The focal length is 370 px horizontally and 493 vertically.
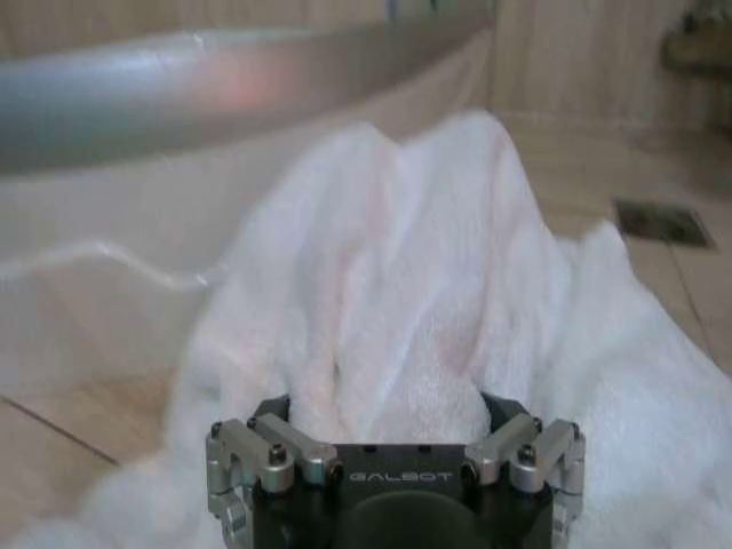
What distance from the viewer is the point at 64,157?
23.3cm

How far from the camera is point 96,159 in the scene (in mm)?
237

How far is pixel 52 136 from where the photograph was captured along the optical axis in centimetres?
23.0

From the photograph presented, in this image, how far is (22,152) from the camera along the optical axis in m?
0.229
